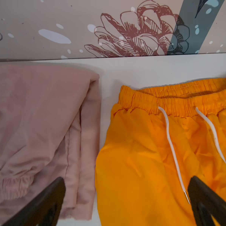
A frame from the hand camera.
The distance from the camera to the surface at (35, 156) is 0.224 metres.
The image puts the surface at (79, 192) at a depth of 0.225 metres.
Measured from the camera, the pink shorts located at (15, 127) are 0.254 metres away.
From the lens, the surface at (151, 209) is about 0.189 metres away.
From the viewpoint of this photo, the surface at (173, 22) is 0.268 metres away.
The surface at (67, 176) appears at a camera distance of 0.227 metres.
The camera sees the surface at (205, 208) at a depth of 0.072 metres.
